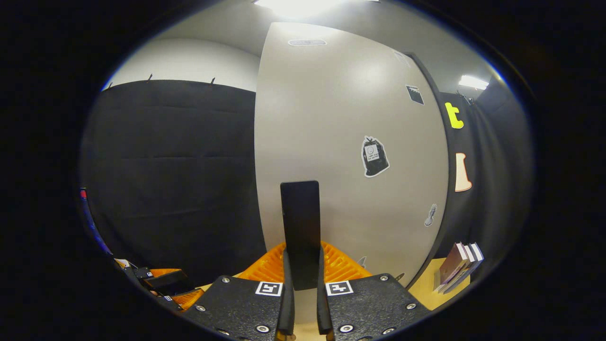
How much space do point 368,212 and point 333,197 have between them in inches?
1.67

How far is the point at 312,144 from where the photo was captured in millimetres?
153

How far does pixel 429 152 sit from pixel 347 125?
10.2cm

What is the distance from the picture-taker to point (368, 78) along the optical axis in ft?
0.462

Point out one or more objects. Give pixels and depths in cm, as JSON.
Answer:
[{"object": "door handle", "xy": [299, 227], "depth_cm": 11.4}, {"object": "smooth grey door", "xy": [341, 141], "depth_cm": 14.9}]

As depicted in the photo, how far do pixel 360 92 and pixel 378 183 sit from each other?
0.119 metres

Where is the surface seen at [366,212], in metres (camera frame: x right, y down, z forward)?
(0.064, 0.046, 0.143)

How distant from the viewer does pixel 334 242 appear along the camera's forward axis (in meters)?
0.145

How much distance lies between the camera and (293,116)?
15.5 centimetres

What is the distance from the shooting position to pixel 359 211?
5.67 inches

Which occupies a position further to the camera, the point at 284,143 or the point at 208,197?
the point at 208,197

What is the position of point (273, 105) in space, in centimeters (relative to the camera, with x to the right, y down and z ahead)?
(-3.5, -8.9, 15.7)

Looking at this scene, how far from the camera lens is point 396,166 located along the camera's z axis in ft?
0.448

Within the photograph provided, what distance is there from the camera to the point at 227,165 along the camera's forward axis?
676mm

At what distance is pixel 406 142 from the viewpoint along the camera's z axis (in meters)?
0.134

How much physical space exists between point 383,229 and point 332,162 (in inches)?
3.97

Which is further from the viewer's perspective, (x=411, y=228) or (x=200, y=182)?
(x=200, y=182)
